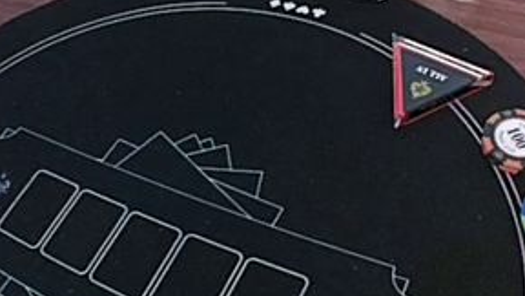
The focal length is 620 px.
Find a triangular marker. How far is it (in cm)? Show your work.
Location: (431, 77)
Edges: (394, 81), (491, 81)
Apparent span = 491 - 394 = 97 px
Real span ≈ 5.9 cm
Distance from the camera = focal length × real span / apparent span = 620 × 5.9 / 97 = 37.7 cm
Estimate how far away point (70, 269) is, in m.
0.299
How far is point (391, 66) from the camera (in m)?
0.375
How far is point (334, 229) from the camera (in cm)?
30.3
